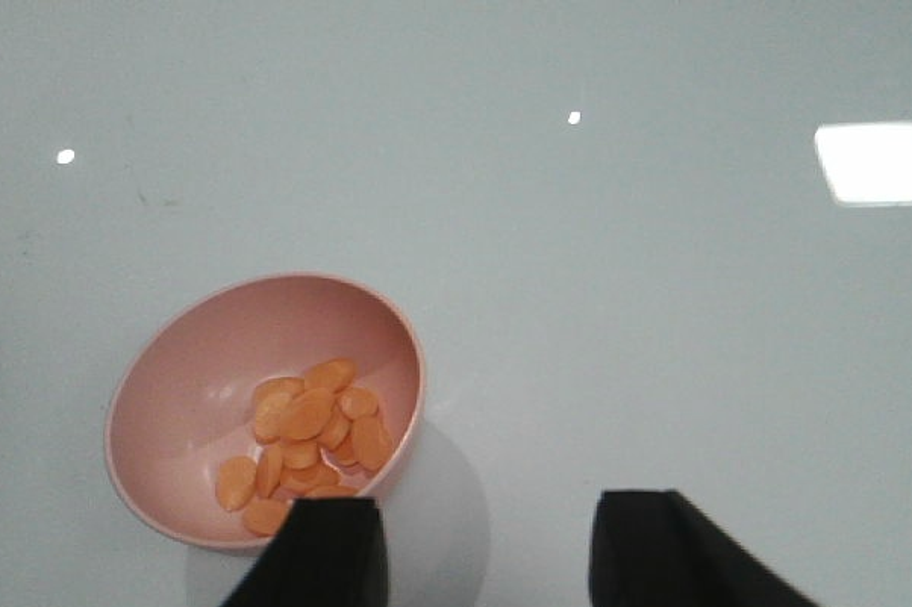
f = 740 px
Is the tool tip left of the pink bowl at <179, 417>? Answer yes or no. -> no
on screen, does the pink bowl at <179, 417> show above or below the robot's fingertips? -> In the picture, the pink bowl at <179, 417> is above the robot's fingertips.
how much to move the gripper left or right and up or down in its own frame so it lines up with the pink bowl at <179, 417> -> Go 0.133 meters left and 0.075 meters down.
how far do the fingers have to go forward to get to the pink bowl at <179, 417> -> About 0.200 meters along the axis.
